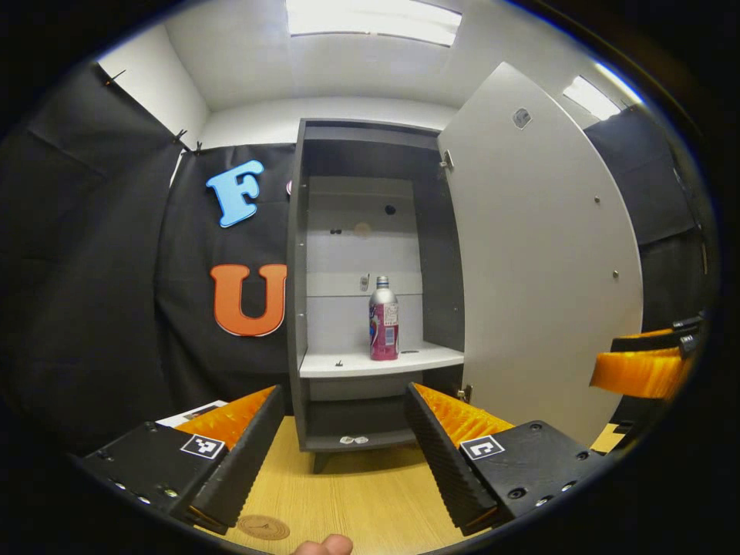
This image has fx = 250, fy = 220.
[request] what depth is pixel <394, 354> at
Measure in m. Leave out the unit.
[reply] 0.479
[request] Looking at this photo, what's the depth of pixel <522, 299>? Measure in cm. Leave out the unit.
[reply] 31.5
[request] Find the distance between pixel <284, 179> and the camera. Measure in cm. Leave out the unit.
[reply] 94.6
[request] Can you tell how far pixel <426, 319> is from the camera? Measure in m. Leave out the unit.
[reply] 0.688
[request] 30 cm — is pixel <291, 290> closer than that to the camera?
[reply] no
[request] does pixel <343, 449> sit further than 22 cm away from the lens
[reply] yes
